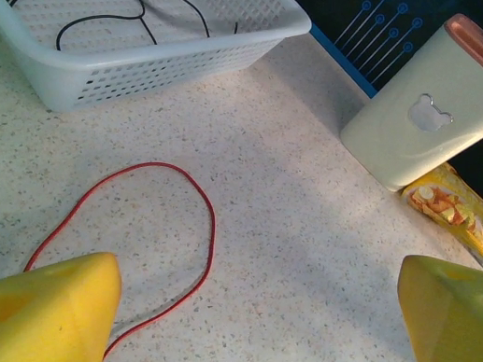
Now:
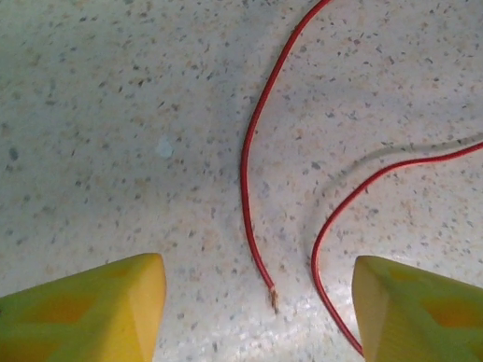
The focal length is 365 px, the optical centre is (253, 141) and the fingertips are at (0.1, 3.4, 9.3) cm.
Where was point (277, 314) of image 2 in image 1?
out of view
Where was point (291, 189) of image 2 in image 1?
out of view
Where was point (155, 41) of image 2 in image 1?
out of view
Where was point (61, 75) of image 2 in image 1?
out of view
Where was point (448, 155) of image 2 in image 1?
[165, 311]
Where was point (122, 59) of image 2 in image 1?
out of view
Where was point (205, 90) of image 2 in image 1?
out of view
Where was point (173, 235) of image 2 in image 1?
out of view
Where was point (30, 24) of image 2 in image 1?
out of view
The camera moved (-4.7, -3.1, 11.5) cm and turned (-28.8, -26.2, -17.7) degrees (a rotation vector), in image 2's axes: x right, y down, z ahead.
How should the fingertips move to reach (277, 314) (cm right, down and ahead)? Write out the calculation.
In image 1: out of view, so can't triangulate
Depth ≈ 17.2 cm
Right of the camera ≈ 1.1 cm
Down from the camera ≈ 8.3 cm
Offset = (right, down, depth) - fingertips = (1.1, 8.3, 17.2) - (0.1, 3.4, 9.3) = (1.0, 4.9, 7.9) cm
Between the fingers? no
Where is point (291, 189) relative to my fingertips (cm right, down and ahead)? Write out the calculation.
In image 1: out of view, so can't triangulate
Depth ≈ 17.6 cm
Right of the camera = (x - centre x) · depth / focal length = (291 - 253) · 17.6 / 365 = 1.8 cm
Down from the camera = (y - centre y) · depth / focal length = (189 - 141) · 17.6 / 365 = 2.3 cm
Offset = (right, down, depth) - fingertips = (1.8, 2.3, 17.6) - (0.1, 3.4, 9.3) = (1.7, -1.1, 8.3) cm
Between the fingers? no
